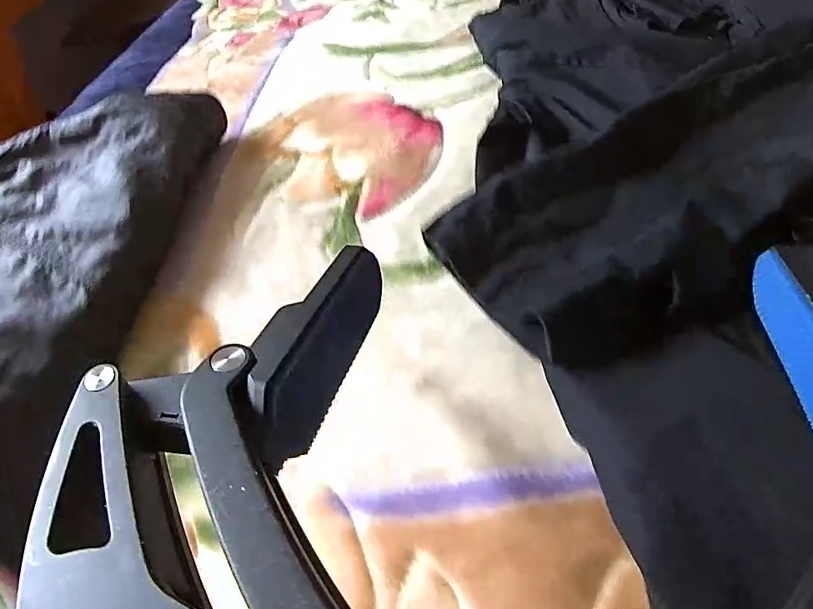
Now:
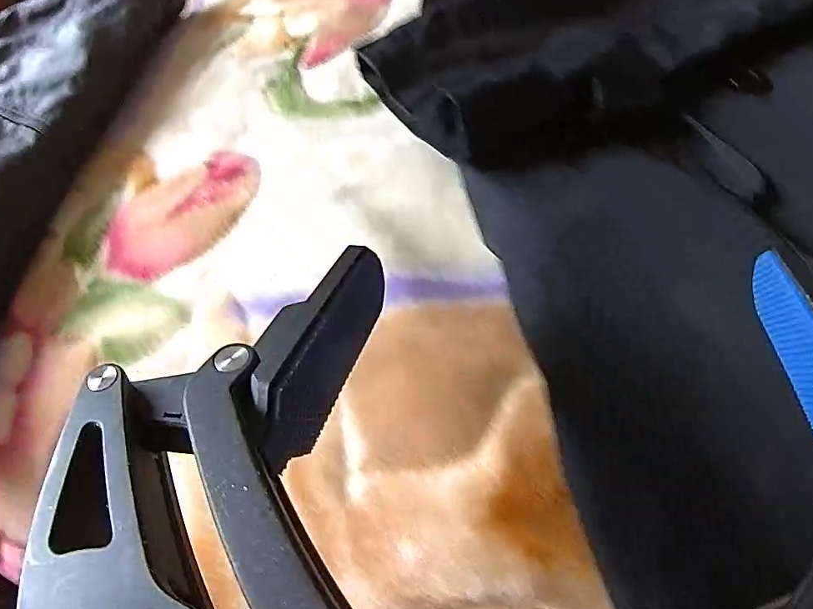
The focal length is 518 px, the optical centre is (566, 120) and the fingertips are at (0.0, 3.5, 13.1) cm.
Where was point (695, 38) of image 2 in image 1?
[759, 197]
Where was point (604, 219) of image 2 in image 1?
[686, 415]
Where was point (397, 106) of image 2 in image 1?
[473, 296]
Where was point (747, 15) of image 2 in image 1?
[806, 161]
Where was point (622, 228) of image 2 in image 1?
[702, 425]
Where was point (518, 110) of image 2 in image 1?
[600, 314]
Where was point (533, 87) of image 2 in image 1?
[614, 290]
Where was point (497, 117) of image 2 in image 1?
[582, 325]
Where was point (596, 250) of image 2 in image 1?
[680, 449]
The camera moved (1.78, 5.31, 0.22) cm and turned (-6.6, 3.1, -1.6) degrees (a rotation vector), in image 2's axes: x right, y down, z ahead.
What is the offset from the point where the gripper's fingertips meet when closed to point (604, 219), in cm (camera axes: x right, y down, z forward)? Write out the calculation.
Match in image 1: (686, 415)
Lens distortion: too large to triangulate
Estimated depth ~ 16.4 cm
Right of the camera = (x - centre x) * depth / focal length = (604 - 566) * 16.4 / 518 = 1.2 cm
Down from the camera = (y - centre y) * depth / focal length = (219 - 120) * 16.4 / 518 = 3.1 cm
From the fingertips = (right, down, depth) - fingertips = (1.2, 3.1, 16.4) - (0.0, 3.5, 13.1) = (1.2, -0.4, 3.3) cm
Would the fingertips close on that exact spot? no
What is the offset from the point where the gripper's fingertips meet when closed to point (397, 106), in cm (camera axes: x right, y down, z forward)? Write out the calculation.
Match in image 1: (473, 296)
Lens distortion: too large to triangulate
Estimated depth ~ 20.5 cm
Right of the camera ~ -6.9 cm
Down from the camera ~ -0.6 cm
From the fingertips = (right, down, depth) - fingertips = (-6.9, -0.6, 20.5) - (0.0, 3.5, 13.1) = (-6.9, -4.1, 7.4) cm
Would the fingertips close on that exact spot? no
